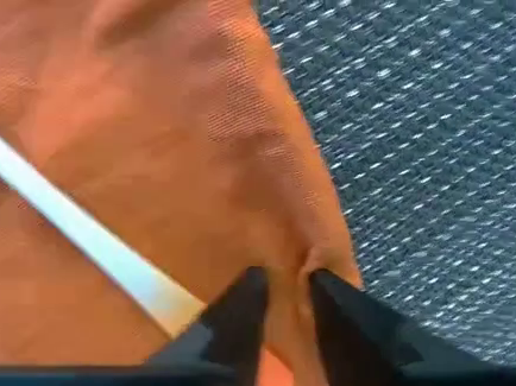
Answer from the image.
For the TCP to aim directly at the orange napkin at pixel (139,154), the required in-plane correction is 38 mm to the left and 37 mm up.
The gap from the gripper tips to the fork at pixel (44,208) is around 67 mm.
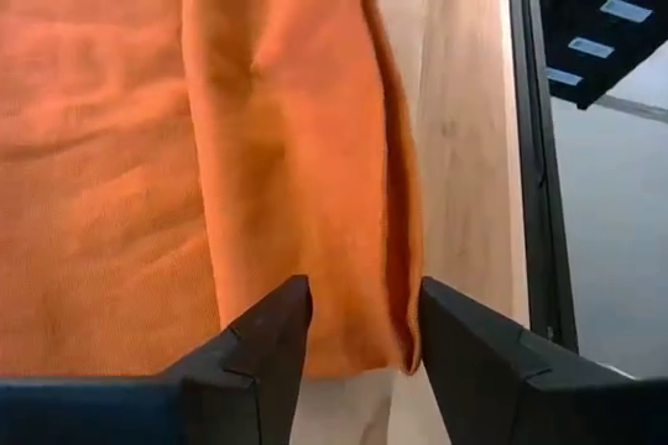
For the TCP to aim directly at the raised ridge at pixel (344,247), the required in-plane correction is 3 mm to the left and 2 mm up.
